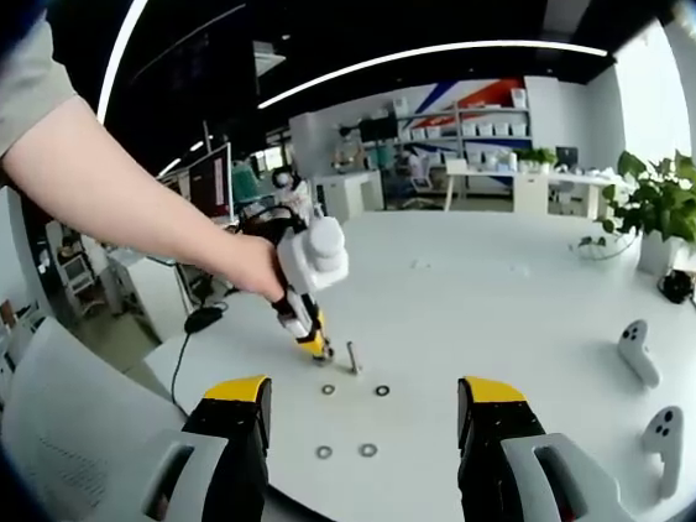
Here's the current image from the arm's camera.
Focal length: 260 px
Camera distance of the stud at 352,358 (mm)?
I'd estimate 358 millimeters.
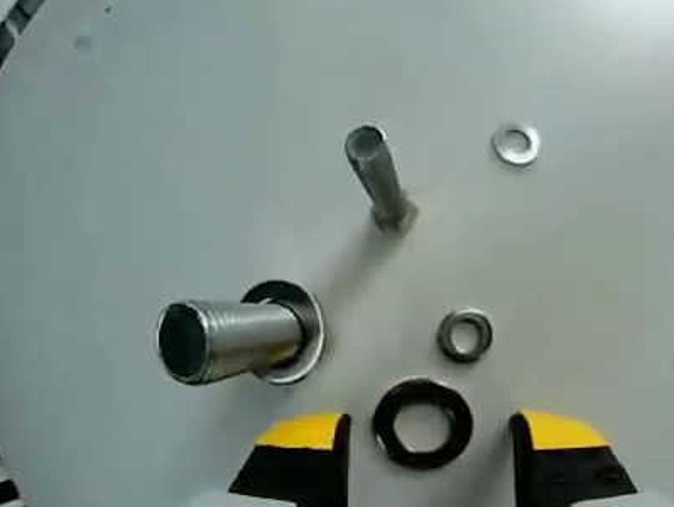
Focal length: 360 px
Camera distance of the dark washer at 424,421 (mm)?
I'd estimate 120 millimeters.
